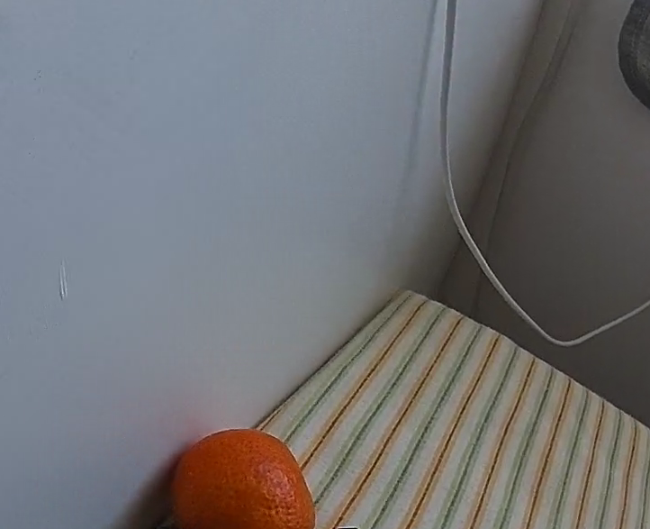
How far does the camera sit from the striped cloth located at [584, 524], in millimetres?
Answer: Approximately 156 millimetres.
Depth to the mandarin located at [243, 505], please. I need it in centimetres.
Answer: The mandarin located at [243, 505] sits about 10.7 centimetres away.
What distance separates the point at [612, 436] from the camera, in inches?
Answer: The point at [612, 436] sits about 7.7 inches away.
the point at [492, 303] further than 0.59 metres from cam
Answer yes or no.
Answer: No
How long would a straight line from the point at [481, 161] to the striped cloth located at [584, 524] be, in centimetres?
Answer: That's roughly 20.2 centimetres.
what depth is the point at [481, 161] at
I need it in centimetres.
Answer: 30.1 centimetres, roughly.
